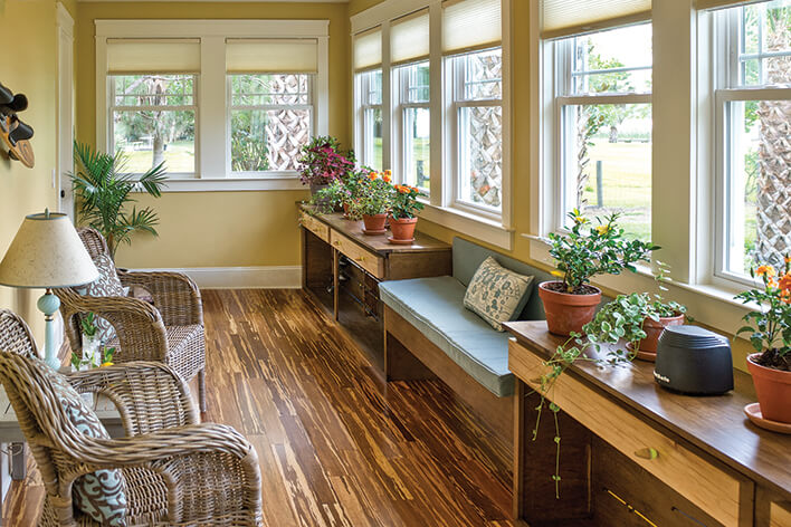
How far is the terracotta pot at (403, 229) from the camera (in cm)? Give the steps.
Edge pixels: (389, 221), (417, 221)
Real span ≈ 16.7 cm
Apparent span = 417 − 389 = 28 px
Focal length ≈ 890 px
Depth = focal length × real span / apparent span = 890 × 16.7 / 28 = 530.8 cm
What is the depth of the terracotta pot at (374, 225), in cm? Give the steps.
Edge pixels: (362, 220), (386, 220)
Real span ≈ 15.5 cm
Apparent span = 386 − 362 = 24 px
Depth = focal length × real span / apparent span = 890 × 15.5 / 24 = 574.8 cm
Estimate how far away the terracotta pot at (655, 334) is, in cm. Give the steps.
Edge pixels: (683, 313), (645, 361)
Real span ≈ 18.1 cm
Apparent span = √((683 − 645)² + (361 − 313)²) = 61 px
Depth = focal length × real span / apparent span = 890 × 18.1 / 61 = 264.1 cm
